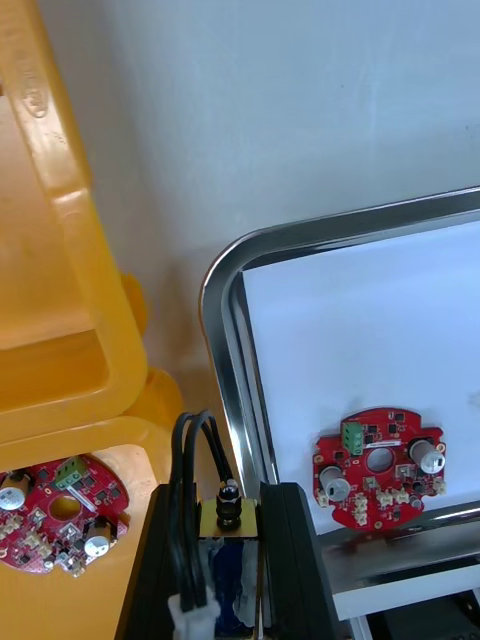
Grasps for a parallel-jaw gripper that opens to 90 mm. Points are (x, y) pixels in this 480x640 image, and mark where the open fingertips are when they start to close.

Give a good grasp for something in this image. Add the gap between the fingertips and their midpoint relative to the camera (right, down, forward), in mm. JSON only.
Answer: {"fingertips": [[402, 526], [412, 426]], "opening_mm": 85, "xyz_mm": [122, 116, 268]}

